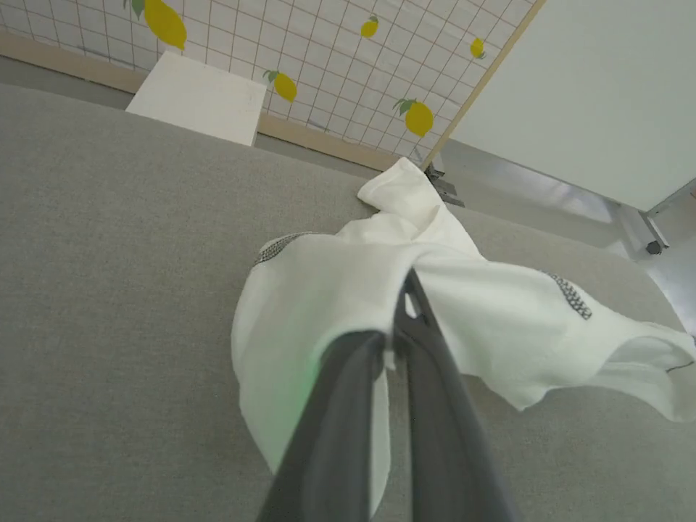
In terms of distance to the camera, between the spot at <257, 38> and the spot at <618, 161> the larger belongs to the spot at <618, 161>.
Given the spot at <101, 427> and the spot at <201, 127>, the farther one from the lens is the spot at <201, 127>.
Comparing the spot at <81, 56> with the spot at <380, 203>, the nearer to the camera is the spot at <380, 203>.
The spot at <206, 349> lies at roughly 0.271 m from the camera.
The distance separating the spot at <81, 56> and the spot at <101, 427> is roughly 0.853 m.
Straight-line distance, the spot at <257, 38> to the spot at <618, 161>: 1.226 m.
